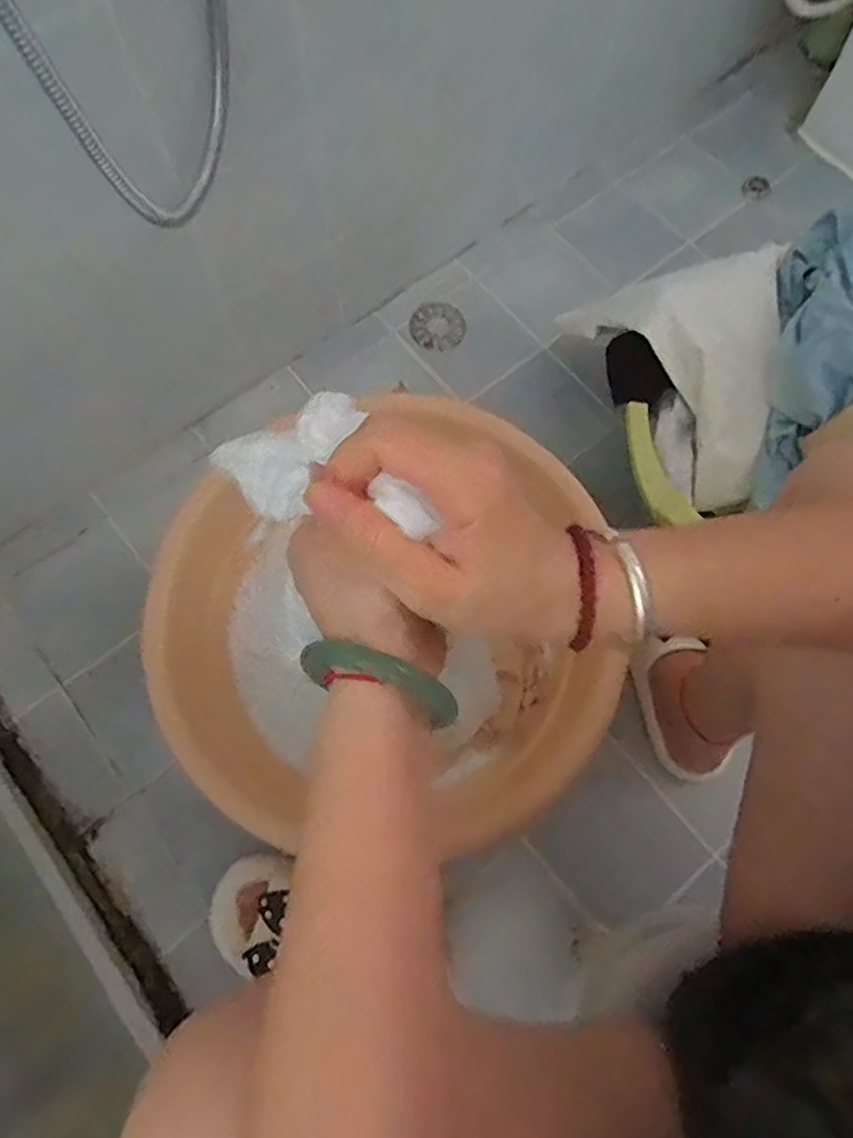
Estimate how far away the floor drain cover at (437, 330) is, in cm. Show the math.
Edges: (408, 326), (466, 326)
True span ≈ 8.2 cm
Apparent span = 466 − 408 = 58 px
Focal length ≈ 630 px
Distance from the camera = focal length × true span ÷ apparent span = 630 × 8.2 ÷ 58 = 89.1 cm
